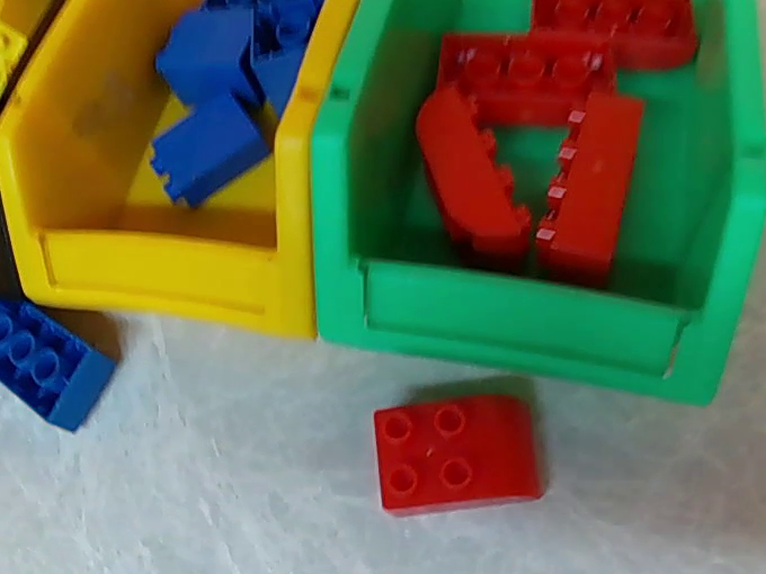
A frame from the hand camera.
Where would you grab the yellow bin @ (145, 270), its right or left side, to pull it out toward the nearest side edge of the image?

Left

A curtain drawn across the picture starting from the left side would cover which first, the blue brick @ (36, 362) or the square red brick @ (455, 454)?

The blue brick

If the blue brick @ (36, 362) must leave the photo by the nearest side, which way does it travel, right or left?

Left

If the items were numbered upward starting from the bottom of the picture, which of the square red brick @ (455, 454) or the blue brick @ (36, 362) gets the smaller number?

The square red brick

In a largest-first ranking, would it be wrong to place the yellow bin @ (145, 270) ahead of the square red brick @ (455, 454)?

No

